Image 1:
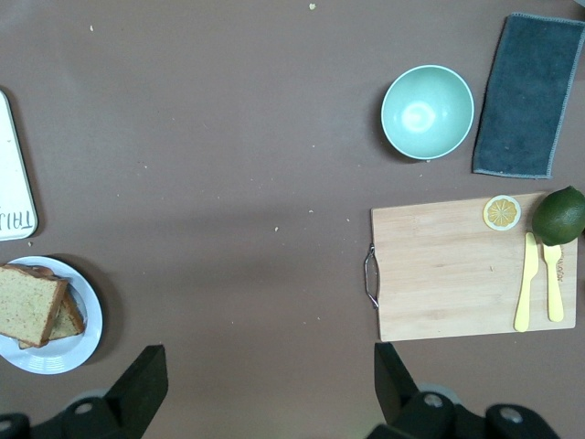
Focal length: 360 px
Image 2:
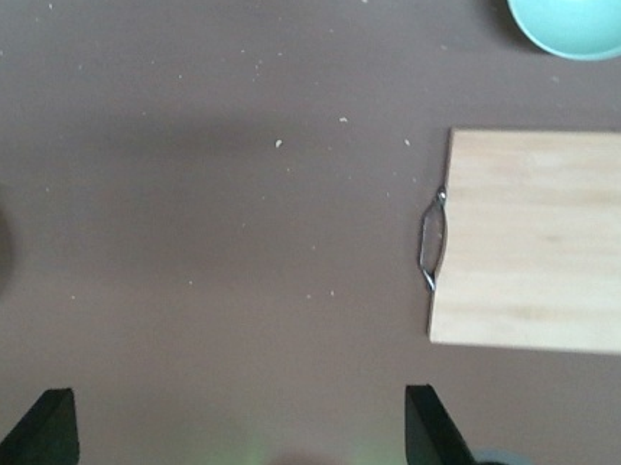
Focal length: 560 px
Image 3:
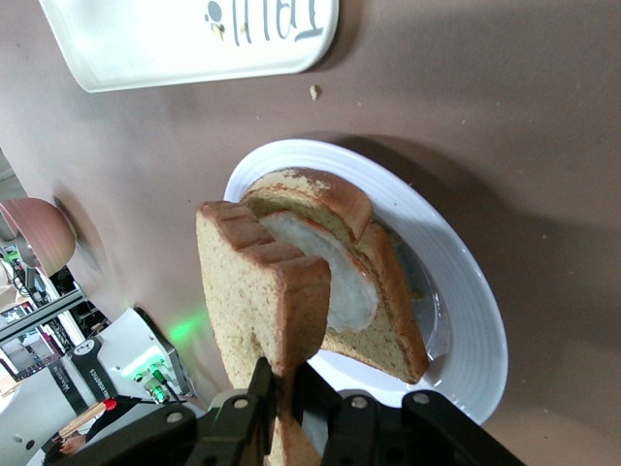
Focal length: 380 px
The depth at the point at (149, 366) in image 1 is 13 cm.
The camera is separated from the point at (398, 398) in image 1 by 11 cm.
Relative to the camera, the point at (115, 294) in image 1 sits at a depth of 65 cm.
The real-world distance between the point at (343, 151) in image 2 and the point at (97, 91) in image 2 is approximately 25 cm.
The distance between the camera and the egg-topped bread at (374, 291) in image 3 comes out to 20 cm.
